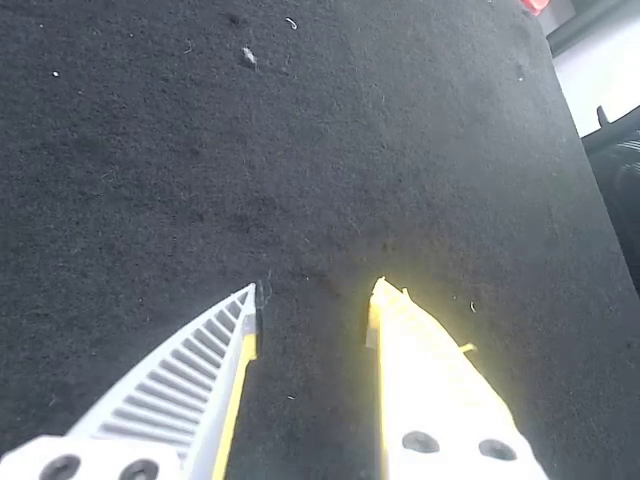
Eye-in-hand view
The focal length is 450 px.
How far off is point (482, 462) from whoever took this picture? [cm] Approximately 7.2 cm.
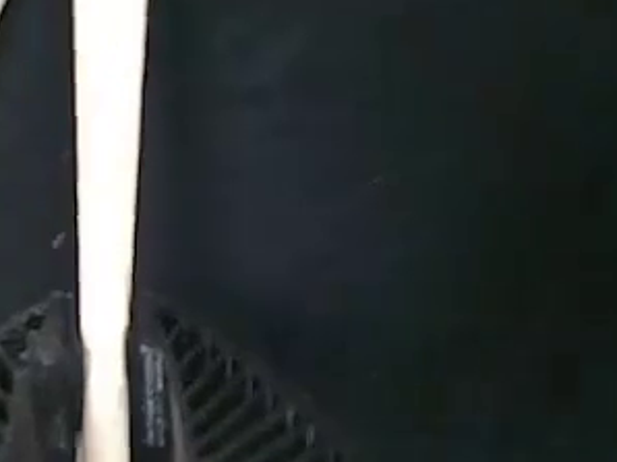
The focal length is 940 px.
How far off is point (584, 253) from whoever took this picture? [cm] Approximately 17.2 cm.
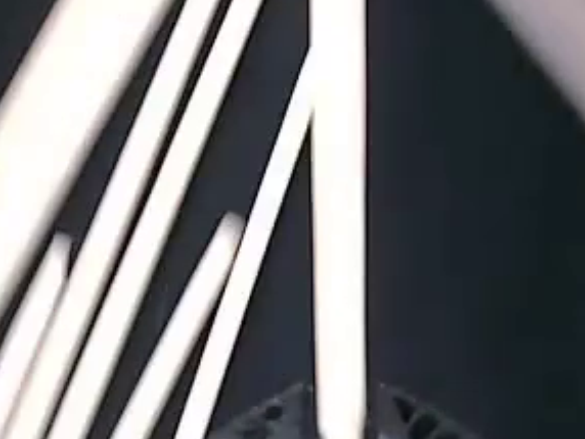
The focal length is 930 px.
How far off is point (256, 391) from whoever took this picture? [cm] Approximately 21.3 cm.
